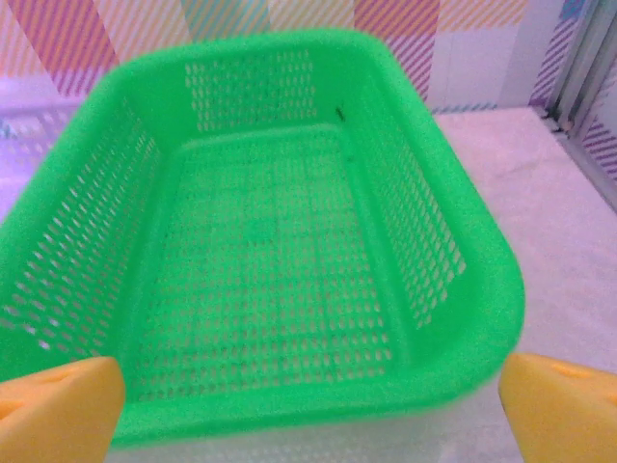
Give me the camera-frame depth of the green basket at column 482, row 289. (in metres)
~0.169 metres
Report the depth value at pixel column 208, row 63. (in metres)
~0.382 metres
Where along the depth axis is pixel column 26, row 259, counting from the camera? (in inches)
~8.1 inches
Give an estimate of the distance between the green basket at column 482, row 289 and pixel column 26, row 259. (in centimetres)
~23.5 centimetres
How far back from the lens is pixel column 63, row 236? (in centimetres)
~23.6 centimetres
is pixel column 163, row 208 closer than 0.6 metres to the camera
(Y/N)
Y
